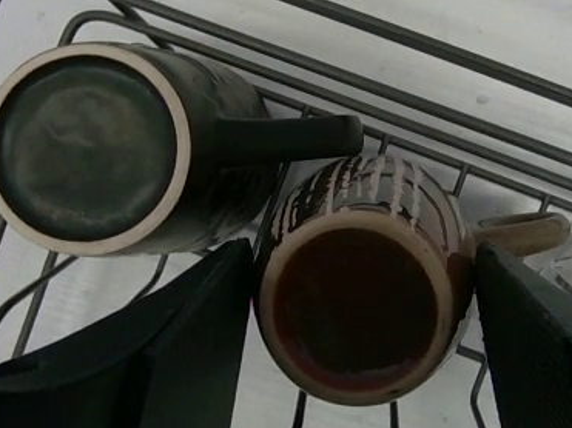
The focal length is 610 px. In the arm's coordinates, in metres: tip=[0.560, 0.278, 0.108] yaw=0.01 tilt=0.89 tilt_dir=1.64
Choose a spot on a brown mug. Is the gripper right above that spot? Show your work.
Brown mug: pixel (363, 294)
Going straight down, the gripper lands at: (359, 228)
Error right in the image ≈ 0.002 m
Error up in the image ≈ -0.013 m
Image right, in the arm's axes = (cos(yaw), sin(yaw)) = (cos(0.01), sin(0.01)) = (1.000, 0.010)
Image up, in the arm's axes = (-sin(yaw), cos(yaw)) = (-0.010, 1.000)
Move = error right × image right + error up × image up = 0.002 × (1.000, 0.010) + (-0.013) × (-0.010, 1.000) = (0.002, -0.013) m
New position = tip + move = (0.560, 0.278) + (0.002, -0.013) = (0.562, 0.265) m
Length of the move = √(0.002² + (-0.013)²) = 0.013 m
Lined up (within 0.02 m)? 0.013 < 0.02, so yes
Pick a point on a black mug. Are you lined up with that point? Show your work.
Black mug: pixel (93, 145)
Going straight down, the gripper lands at: (359, 228)
Error right in the image ≈ -0.061 m
Error up in the image ≈ 0.020 m
Image right, in the arm's axes = (cos(yaw), sin(yaw)) = (cos(0.01), sin(0.01)) = (1.000, 0.010)
Image up, in the arm's axes = (-sin(yaw), cos(yaw)) = (-0.010, 1.000)
Move = error right × image right + error up × image up = -0.061 × (1.000, 0.010) + 0.020 × (-0.010, 1.000) = (-0.061, 0.019) m
New position = tip + move = (0.560, 0.278) + (-0.061, 0.019) = (0.499, 0.297) m
Length of the move = √((-0.061)² + 0.019²) = 0.064 m
Lined up (within 0.02 m)? 0.064 ≥ 0.02, so no
